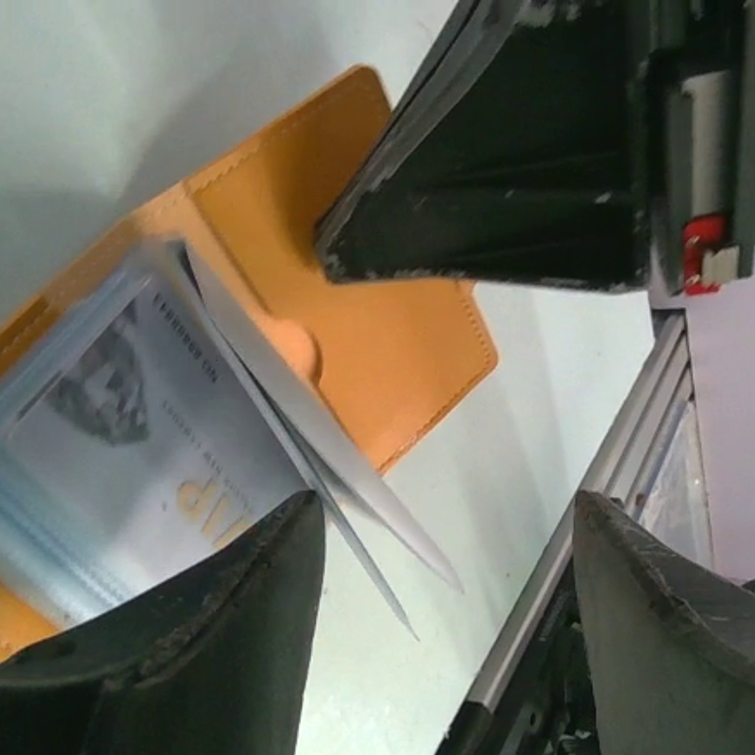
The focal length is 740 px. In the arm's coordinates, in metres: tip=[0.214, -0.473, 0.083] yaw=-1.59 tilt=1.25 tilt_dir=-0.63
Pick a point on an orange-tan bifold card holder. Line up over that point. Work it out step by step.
Orange-tan bifold card holder: at (387, 344)
Where the gripper would land: (234, 492)
Gap right in the picture ≈ 0.048 m
Gap up in the picture ≈ 0.040 m
Picture right, in the arm's axes = (cos(yaw), sin(yaw)) = (cos(-1.59), sin(-1.59)) = (-0.019, -1.000)
Picture up, in the arm's axes = (-sin(yaw), cos(yaw)) = (1.000, -0.019)
Move = gap right · picture right + gap up · picture up = 0.048 · (-0.019, -1.000) + 0.040 · (1.000, -0.019) = (0.039, -0.049) m
Goal = tip + move = (0.214, -0.473) + (0.039, -0.049) = (0.253, -0.522) m
Distance to move = √(0.039² + (-0.049)²) = 0.063 m
Lined up already (within 0.02 m)? 0.063 ≥ 0.02, so no
